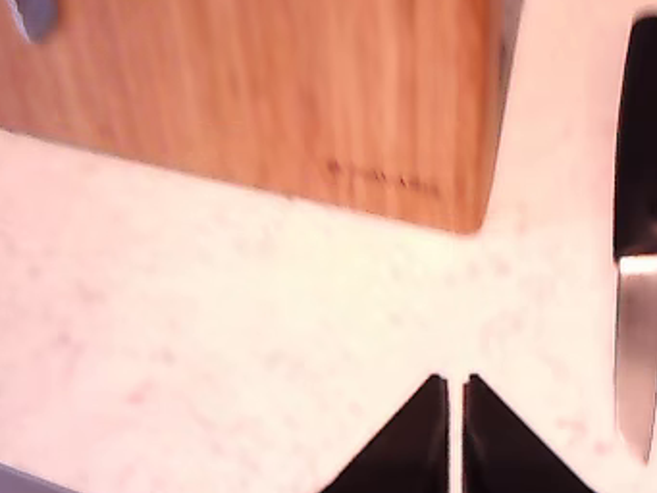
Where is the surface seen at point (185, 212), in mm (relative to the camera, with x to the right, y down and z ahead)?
(-62, -15, 395)

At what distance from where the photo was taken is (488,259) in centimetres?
34.6

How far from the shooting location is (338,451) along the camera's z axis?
1.038ft

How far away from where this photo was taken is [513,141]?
376 mm

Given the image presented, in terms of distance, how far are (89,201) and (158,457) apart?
5.24 inches

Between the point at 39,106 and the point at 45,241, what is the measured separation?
6.6 cm

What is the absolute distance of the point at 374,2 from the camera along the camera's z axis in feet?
0.997

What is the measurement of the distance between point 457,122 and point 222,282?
4.75 inches

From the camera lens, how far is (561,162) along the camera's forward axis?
36.3 centimetres

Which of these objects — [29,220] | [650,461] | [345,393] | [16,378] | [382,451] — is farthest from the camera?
[29,220]

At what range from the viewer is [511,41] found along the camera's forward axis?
409mm

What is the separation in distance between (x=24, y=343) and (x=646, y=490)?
0.811 feet

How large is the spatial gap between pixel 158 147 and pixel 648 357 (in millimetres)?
228

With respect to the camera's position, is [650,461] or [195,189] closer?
[650,461]

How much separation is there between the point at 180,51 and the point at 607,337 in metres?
0.202

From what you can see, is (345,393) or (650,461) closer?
(650,461)

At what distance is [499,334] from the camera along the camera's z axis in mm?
327

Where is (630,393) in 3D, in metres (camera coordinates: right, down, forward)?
(0.106, 0.052, 0.302)

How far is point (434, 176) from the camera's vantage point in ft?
1.113

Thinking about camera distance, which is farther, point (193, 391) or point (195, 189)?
point (195, 189)

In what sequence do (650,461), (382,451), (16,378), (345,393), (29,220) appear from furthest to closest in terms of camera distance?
1. (29,220)
2. (16,378)
3. (345,393)
4. (650,461)
5. (382,451)

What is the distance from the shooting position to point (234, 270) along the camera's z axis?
372mm

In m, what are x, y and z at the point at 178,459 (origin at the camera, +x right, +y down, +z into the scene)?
(-0.053, 0.077, 0.330)
